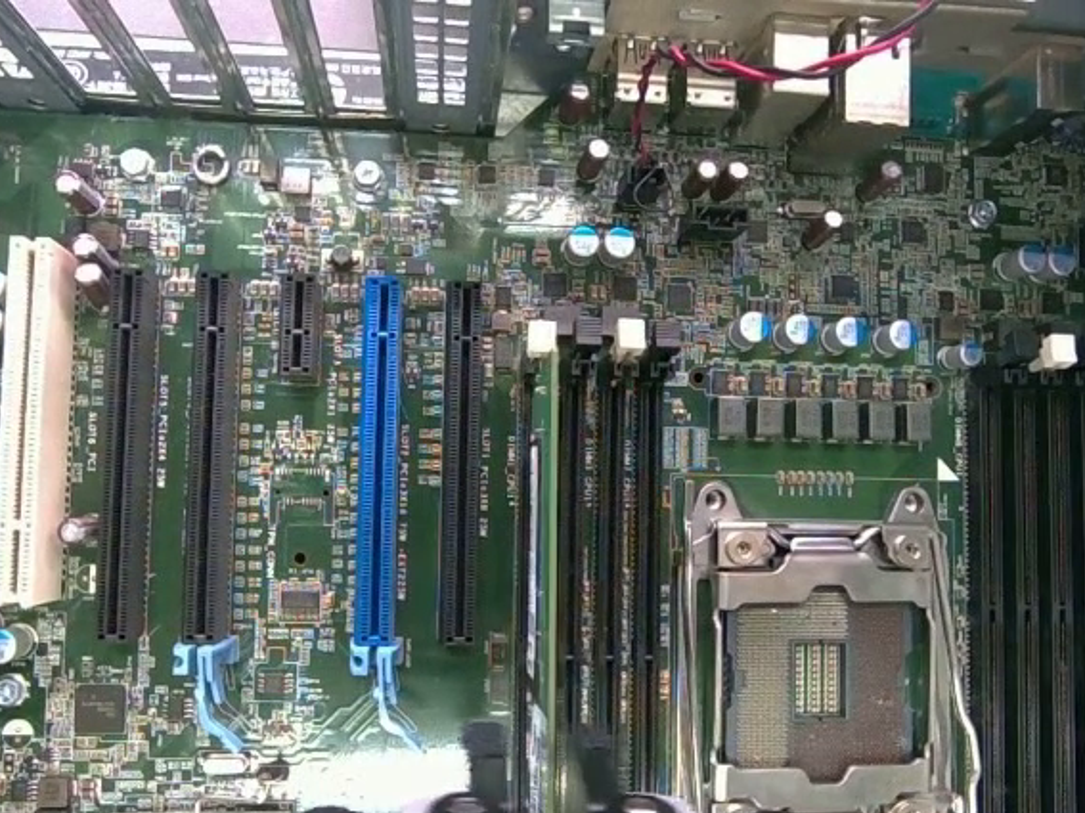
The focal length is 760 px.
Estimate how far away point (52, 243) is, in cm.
17.5
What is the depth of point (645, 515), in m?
0.196
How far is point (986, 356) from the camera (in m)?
0.203
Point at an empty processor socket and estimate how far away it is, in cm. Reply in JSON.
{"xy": [819, 670], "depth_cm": 19.8}
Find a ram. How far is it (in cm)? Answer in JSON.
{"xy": [540, 634], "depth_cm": 17.4}
